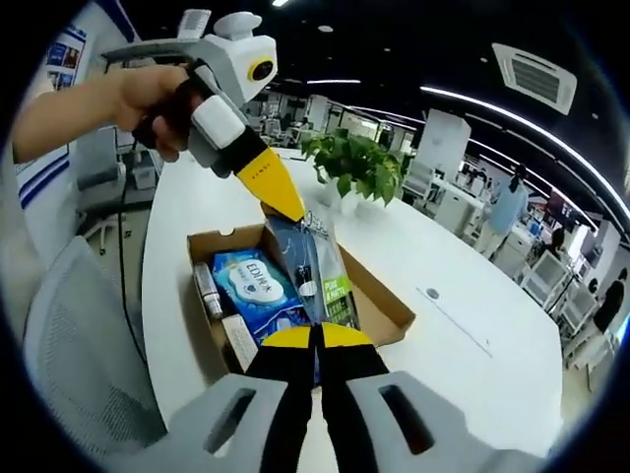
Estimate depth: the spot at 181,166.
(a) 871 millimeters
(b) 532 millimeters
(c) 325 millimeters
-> a
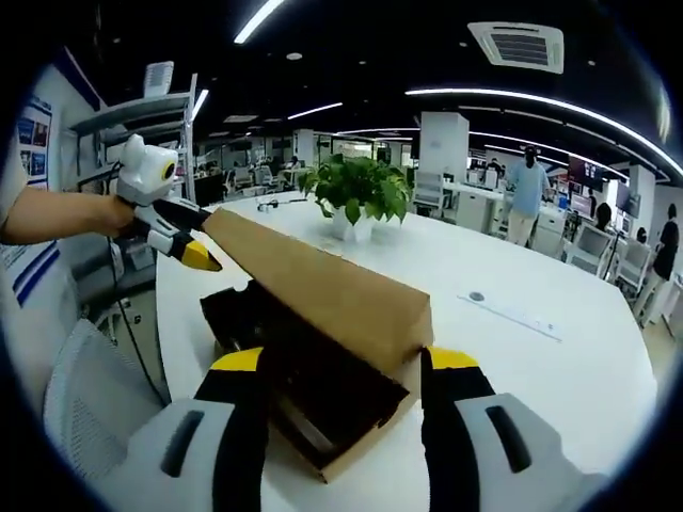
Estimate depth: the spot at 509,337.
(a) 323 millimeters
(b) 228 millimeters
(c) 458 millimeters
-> a
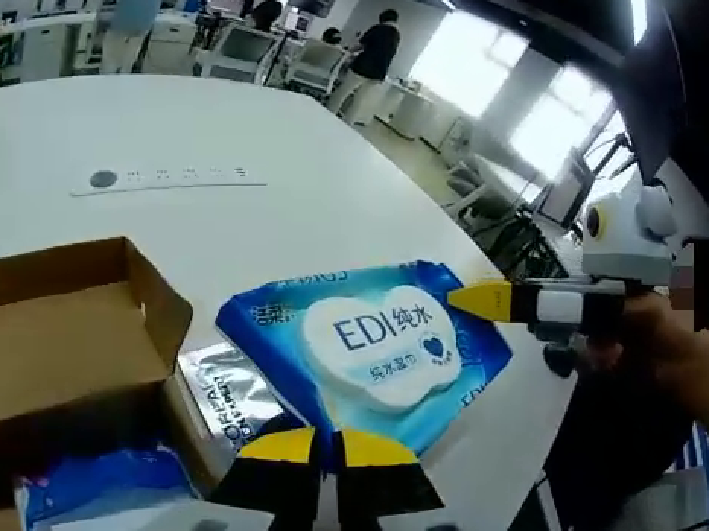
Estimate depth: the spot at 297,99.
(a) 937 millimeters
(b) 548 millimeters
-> a
